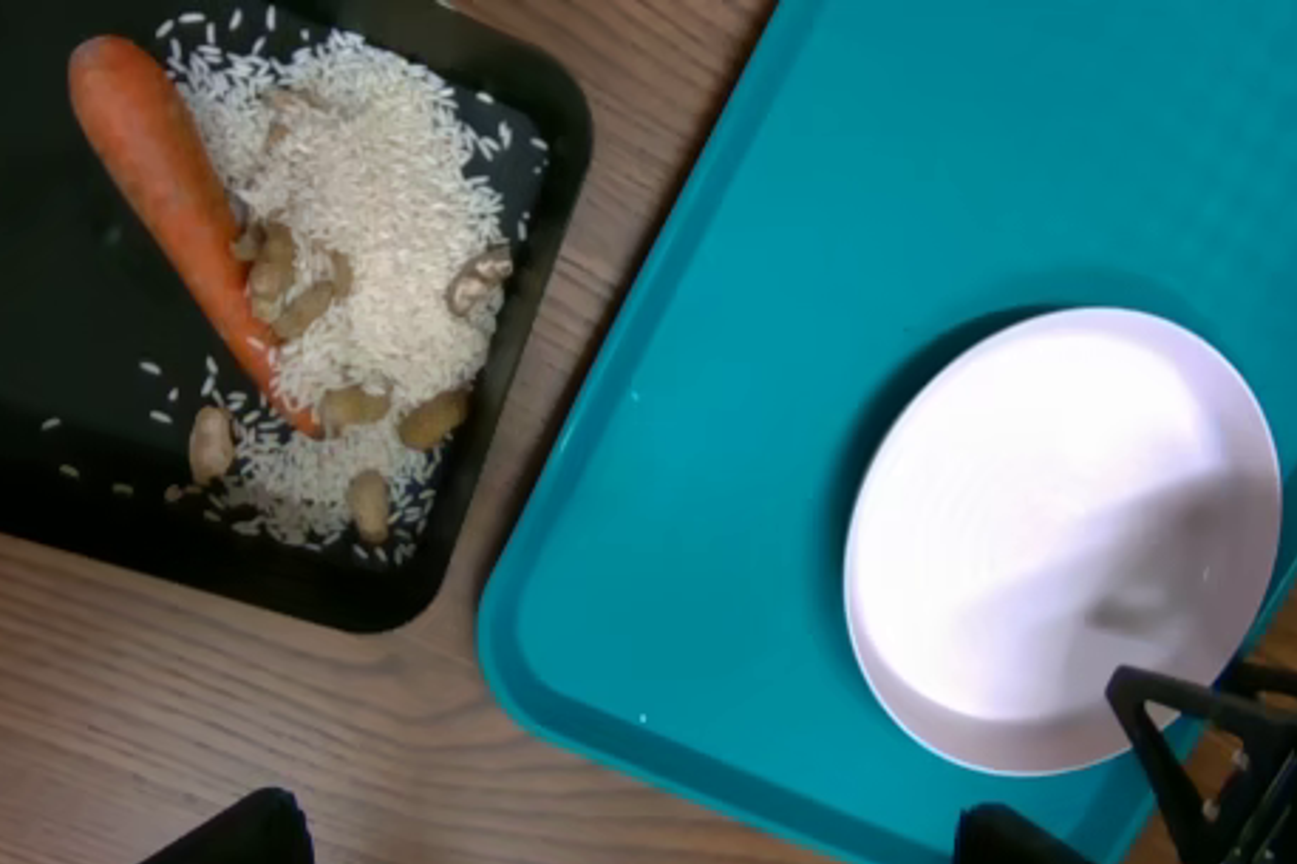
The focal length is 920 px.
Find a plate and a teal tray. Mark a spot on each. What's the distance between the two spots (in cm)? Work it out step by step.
Plate: at (1063, 539), depth: about 37.0 cm
Teal tray: at (1244, 168), depth: about 35.1 cm
Offset across the image: about 15.6 cm
Depth offset = 37.0 - 35.1 = 1.9 cm
Total distance = sqrt(offset across the image^2 + depth offset^2) = sqrt(15.6^2 + 1.9^2) = 15.7 cm
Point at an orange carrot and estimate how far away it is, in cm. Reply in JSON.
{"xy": [131, 111], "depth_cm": 26.1}
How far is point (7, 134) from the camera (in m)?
0.278
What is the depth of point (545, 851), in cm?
36.8
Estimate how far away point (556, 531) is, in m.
0.335
